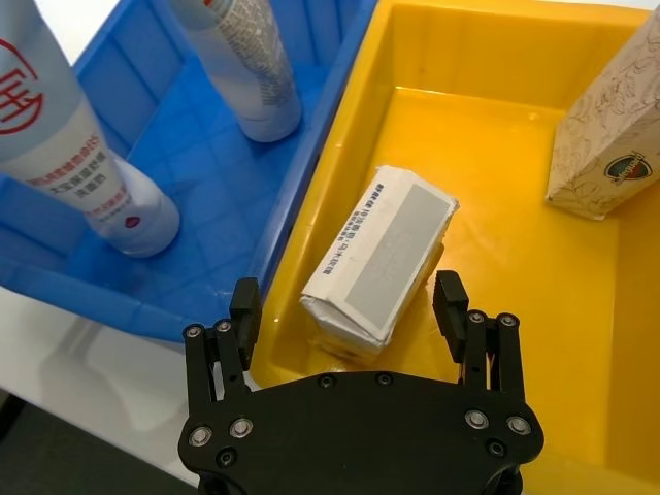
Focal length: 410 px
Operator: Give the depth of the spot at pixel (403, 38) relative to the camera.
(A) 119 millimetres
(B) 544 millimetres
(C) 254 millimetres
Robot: C
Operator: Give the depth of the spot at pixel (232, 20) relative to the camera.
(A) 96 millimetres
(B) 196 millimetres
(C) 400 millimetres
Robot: B
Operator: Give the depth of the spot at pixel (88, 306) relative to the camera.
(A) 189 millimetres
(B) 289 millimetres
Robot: A
